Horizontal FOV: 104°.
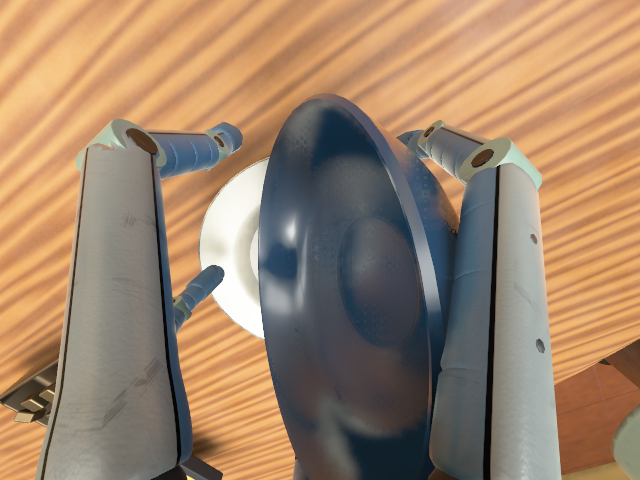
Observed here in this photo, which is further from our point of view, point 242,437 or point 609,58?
point 242,437

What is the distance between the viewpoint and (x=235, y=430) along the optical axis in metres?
0.362

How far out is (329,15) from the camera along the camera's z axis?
0.162 m

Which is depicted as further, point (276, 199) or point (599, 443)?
point (599, 443)

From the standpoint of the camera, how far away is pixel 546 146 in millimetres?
196

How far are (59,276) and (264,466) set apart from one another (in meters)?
0.403

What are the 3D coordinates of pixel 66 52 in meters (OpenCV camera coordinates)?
(-0.172, -0.127, 0.170)

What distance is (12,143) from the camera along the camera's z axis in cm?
19.5

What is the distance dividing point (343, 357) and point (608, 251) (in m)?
0.276

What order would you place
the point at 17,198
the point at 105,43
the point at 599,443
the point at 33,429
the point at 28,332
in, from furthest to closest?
the point at 599,443 > the point at 33,429 > the point at 28,332 > the point at 17,198 > the point at 105,43

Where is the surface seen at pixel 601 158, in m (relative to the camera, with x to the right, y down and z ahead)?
(0.224, -0.065, 0.200)

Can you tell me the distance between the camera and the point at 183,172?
8.4 cm

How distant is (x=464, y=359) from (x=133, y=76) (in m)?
0.245

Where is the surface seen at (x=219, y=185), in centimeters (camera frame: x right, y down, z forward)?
(-8.4, -4.5, 20.9)

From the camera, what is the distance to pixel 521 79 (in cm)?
17.7

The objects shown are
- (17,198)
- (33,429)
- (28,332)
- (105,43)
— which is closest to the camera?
(105,43)

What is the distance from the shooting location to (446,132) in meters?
0.093

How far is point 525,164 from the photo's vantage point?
0.061 m

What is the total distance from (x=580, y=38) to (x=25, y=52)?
0.372 meters

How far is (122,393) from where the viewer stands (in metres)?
0.033

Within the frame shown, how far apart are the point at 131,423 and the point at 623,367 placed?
2.097 ft

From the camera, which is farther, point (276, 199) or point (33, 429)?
point (33, 429)

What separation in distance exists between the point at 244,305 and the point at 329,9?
224 millimetres
